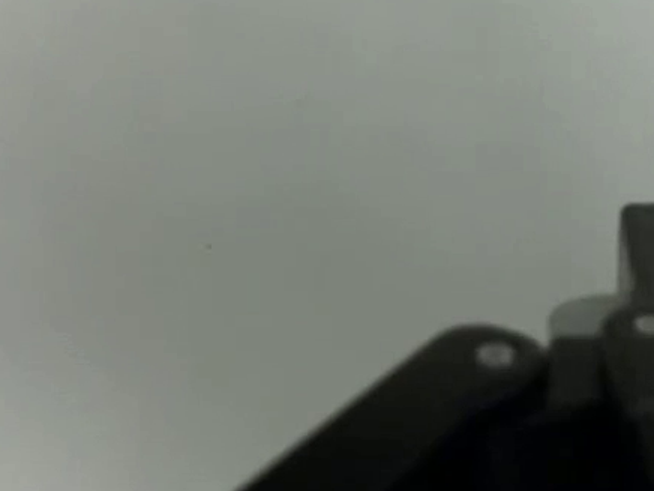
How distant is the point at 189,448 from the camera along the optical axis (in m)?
0.360

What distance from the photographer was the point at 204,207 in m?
0.327

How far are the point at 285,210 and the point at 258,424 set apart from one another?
0.071 meters

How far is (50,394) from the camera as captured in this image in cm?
37.3

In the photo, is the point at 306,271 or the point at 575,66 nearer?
the point at 575,66

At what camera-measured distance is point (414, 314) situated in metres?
0.314

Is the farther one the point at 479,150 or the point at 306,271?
the point at 306,271

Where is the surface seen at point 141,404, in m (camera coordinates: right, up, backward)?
(-0.055, -0.048, -0.361)

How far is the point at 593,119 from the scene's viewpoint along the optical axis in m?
0.274

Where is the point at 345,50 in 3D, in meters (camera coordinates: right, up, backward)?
(0.005, 0.052, -0.294)

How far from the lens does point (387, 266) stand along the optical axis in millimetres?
312

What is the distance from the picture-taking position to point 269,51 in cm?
30.2

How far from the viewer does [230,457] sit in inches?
14.02

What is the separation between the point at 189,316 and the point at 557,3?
14.7cm

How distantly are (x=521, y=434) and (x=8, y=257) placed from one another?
269mm

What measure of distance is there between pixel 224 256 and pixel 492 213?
82 millimetres

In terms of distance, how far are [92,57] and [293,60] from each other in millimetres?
61

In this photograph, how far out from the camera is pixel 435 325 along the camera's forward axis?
0.313 m

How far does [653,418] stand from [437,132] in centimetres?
19.7

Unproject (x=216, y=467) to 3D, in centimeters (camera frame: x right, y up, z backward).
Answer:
(-3.2, -6.8, -35.9)
